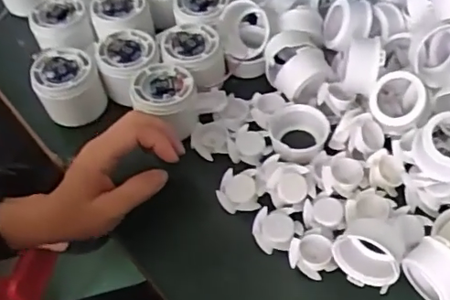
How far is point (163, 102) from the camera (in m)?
0.465
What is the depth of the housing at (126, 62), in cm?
51.8
